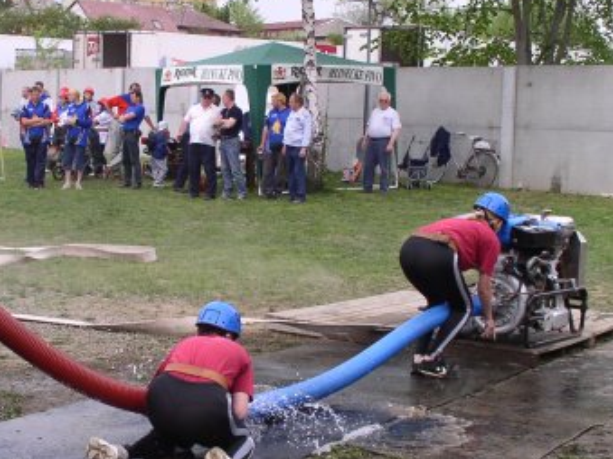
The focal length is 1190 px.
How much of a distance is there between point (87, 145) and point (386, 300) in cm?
1300

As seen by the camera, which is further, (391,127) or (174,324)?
(391,127)

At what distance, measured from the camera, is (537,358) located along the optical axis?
9.33 metres

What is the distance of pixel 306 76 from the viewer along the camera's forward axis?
73.2 ft

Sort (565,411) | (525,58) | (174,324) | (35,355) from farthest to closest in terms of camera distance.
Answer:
(525,58) > (174,324) > (565,411) > (35,355)

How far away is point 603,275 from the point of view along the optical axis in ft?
44.4

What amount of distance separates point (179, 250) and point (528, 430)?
7.60 metres

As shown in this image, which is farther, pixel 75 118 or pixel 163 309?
pixel 75 118

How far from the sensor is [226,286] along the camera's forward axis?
39.1 feet

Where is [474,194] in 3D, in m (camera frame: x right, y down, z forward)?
(3.15, -0.66, 22.85)

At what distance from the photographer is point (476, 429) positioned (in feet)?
24.0

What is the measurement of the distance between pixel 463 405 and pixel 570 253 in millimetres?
2750

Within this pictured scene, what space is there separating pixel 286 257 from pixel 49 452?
7764 millimetres

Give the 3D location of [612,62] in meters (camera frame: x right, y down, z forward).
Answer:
(6.22, -3.42, 25.05)

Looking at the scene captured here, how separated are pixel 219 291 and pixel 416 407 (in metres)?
4.13

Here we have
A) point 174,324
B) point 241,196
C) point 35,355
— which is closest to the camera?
point 35,355

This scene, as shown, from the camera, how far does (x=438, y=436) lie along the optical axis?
23.4ft

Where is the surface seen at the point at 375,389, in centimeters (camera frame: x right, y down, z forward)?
(47, 111, 836)

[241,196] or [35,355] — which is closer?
[35,355]

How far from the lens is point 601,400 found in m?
8.14

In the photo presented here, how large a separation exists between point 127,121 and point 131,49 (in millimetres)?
30663

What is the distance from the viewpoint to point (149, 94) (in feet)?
104

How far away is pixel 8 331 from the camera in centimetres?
627
